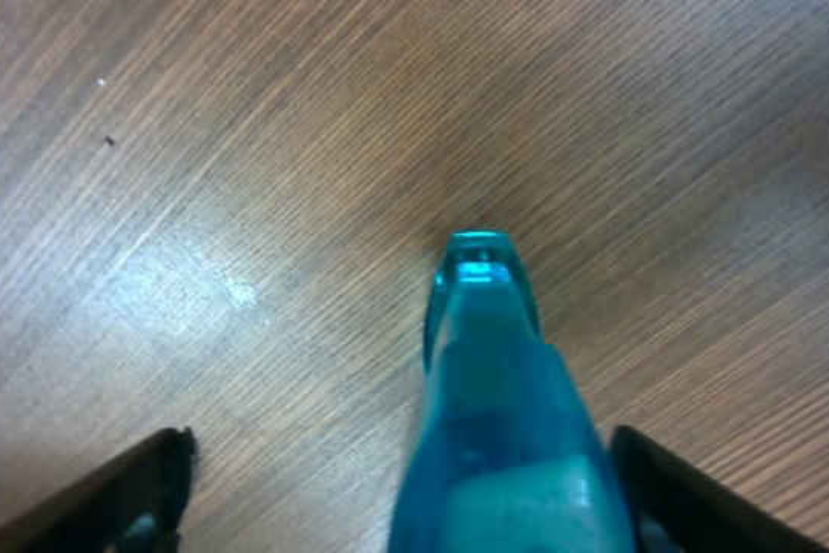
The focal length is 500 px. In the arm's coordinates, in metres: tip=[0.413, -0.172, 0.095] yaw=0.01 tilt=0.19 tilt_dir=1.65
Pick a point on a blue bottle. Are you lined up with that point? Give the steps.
Blue bottle: at (511, 486)
Going straight down, the gripper lands at: (393, 453)
Gap right in the image: about 0.018 m
Gap up in the image: about 0.009 m, ignoring height (the point only appears below the landing spot because of the viewpoint)
Image right, in the arm's axes = (cos(yaw), sin(yaw)) = (cos(0.01), sin(0.01)) = (1.000, 0.010)
Image up, in the arm's axes = (-sin(yaw), cos(yaw)) = (-0.010, 1.000)
Move = gap right * image right + gap up * image up = 0.018 * (1.000, 0.010) + 0.009 * (-0.010, 1.000) = (0.018, 0.009) m
New position = tip + move = (0.413, -0.172) + (0.018, 0.009) = (0.431, -0.163) m
Distance to move = sqrt(0.018^2 + 0.009^2) = 0.02012 m
Lined up (within 0.02 m)? 0.02012 >= 0.02, so no
